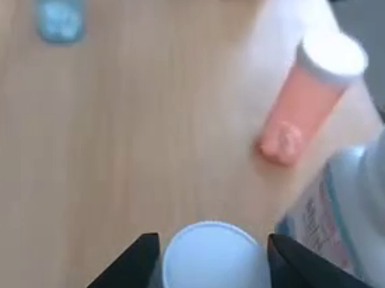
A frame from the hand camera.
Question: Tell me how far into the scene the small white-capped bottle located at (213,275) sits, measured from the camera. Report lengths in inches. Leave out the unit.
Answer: 3.9

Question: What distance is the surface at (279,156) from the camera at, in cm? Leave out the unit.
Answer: 23.0

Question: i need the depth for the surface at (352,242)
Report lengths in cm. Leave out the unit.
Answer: 14.5

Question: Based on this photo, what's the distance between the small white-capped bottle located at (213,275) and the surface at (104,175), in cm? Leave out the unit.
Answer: 12.3

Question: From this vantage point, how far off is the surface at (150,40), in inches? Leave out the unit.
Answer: 11.1

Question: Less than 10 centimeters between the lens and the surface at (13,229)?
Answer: no

